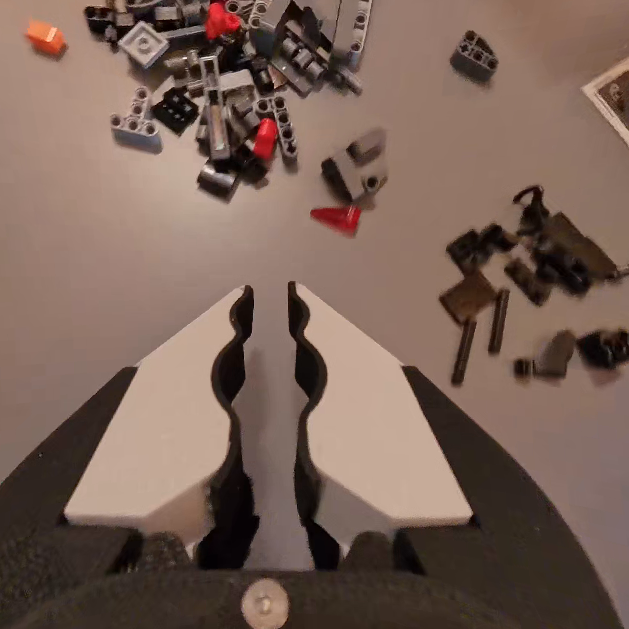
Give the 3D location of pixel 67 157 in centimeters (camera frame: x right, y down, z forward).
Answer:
(-11.7, -7.3, 17.9)

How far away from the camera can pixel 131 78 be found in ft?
0.626

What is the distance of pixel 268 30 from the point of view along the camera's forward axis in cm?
19.2

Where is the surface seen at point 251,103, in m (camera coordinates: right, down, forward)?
(-0.032, -0.100, 0.192)

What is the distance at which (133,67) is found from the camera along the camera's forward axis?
19.2 cm

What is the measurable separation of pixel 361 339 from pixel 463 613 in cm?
6.3

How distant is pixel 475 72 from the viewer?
22.0 centimetres

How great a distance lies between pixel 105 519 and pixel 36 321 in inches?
5.59

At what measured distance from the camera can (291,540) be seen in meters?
0.169

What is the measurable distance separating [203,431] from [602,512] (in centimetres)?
20.4

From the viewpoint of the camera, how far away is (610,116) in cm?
23.3

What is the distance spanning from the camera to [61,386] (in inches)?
6.36

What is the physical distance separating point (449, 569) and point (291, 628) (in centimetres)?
2.5

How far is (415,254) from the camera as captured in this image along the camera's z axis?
0.201 meters

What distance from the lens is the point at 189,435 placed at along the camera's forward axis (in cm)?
7.4

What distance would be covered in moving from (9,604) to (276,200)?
0.174 metres

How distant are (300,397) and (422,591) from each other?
130mm

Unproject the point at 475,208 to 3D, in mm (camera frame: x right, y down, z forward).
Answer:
(77, -52, 211)
